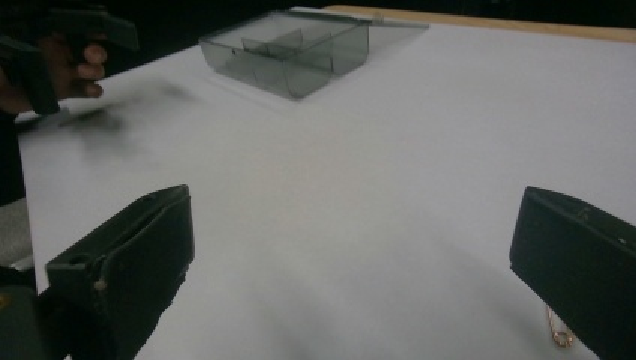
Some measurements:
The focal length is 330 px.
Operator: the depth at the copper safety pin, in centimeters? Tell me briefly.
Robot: Somewhere near 13.0cm.
